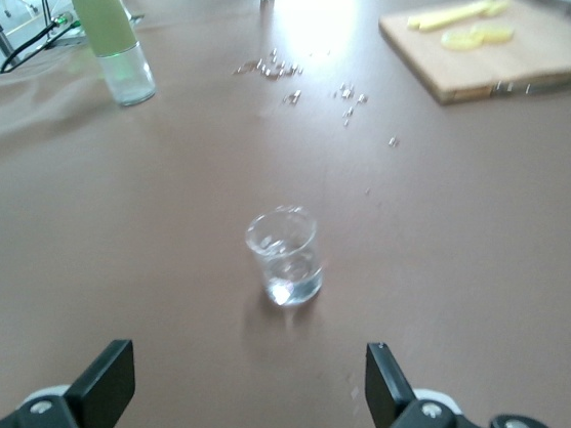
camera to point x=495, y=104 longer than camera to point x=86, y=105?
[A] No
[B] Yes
A
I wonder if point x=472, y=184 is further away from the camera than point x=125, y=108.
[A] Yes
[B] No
B
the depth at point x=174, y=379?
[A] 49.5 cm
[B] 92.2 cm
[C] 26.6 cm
C
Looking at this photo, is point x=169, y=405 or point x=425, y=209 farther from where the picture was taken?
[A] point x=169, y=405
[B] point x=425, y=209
B
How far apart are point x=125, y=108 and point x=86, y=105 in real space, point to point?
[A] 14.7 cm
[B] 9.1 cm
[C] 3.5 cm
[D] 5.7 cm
B
